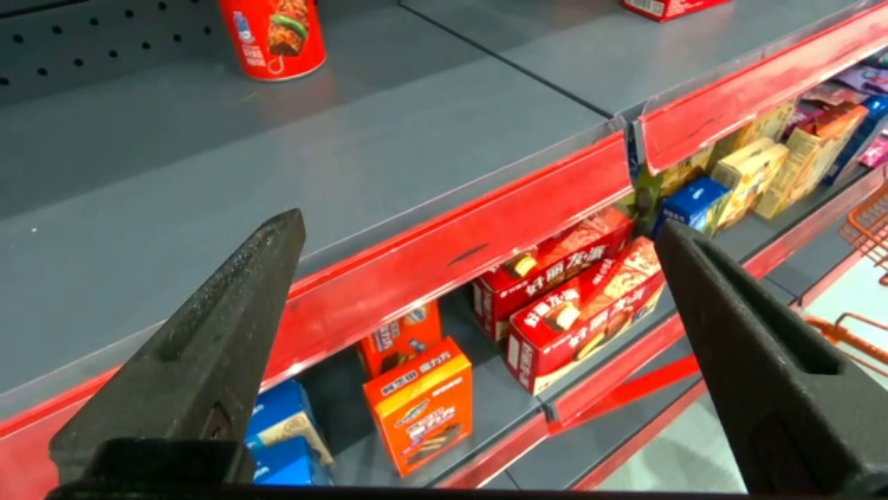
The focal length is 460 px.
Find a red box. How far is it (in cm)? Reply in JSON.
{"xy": [590, 310], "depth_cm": 54.4}
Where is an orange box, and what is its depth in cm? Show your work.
Pixel: (421, 393)
Edges: (380, 432), (471, 382)
Span in the image = sqrt((471 - 380)**2 + (432 - 382)**2) = 104 px
Physical span ~ 10.1 cm
Depth = focal length * physical span / span in the image = 460 * 10.1 / 104 = 44.7 cm
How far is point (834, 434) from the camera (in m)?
0.07
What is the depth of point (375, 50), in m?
0.37
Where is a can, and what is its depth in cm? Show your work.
Pixel: (272, 25)
Edges: (232, 40), (322, 40)
Span in the image = 322 - 232 = 90 px
Physical span ~ 6.2 cm
Depth = focal length * physical span / span in the image = 460 * 6.2 / 90 = 31.7 cm
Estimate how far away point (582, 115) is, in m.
0.28
